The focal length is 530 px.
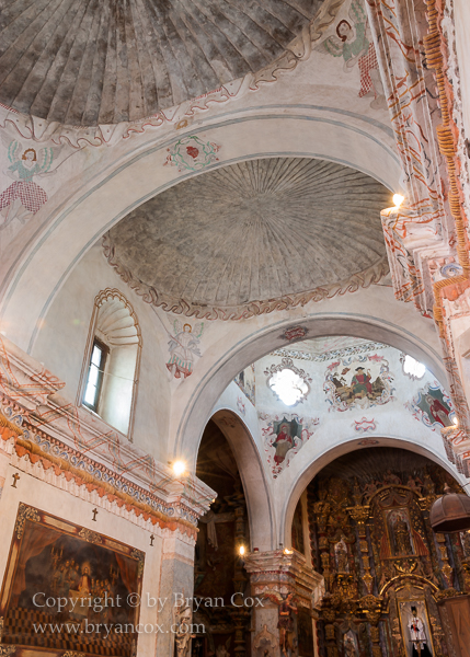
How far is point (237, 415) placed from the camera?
14.3 meters

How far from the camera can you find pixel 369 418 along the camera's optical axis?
633 inches

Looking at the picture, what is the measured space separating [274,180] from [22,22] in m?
4.48

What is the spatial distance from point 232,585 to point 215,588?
0.57 m

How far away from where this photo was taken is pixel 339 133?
648 cm

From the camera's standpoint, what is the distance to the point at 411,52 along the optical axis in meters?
3.55

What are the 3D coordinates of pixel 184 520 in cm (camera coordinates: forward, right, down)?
(971, -93, 354)

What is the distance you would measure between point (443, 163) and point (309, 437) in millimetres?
13207

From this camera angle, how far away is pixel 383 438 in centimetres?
1582

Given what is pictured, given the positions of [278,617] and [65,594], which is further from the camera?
[278,617]

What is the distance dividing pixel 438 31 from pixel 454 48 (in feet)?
0.78

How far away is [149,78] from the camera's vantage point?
261 inches

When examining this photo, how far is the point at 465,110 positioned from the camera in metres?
2.65

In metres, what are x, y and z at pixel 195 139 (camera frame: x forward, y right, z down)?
(7.27, -0.54, -2.61)

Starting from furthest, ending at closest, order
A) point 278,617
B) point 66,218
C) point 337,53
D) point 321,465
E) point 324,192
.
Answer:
1. point 321,465
2. point 278,617
3. point 324,192
4. point 66,218
5. point 337,53

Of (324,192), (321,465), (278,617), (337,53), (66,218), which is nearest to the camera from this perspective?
(337,53)

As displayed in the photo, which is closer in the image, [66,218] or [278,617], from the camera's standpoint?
[66,218]

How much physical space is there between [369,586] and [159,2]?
17425mm

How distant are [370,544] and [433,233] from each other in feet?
54.0

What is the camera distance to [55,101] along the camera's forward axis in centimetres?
668

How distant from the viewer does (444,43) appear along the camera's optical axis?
2855 mm

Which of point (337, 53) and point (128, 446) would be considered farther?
point (128, 446)

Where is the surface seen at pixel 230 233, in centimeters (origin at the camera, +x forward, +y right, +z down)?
(1014, -8, -182)
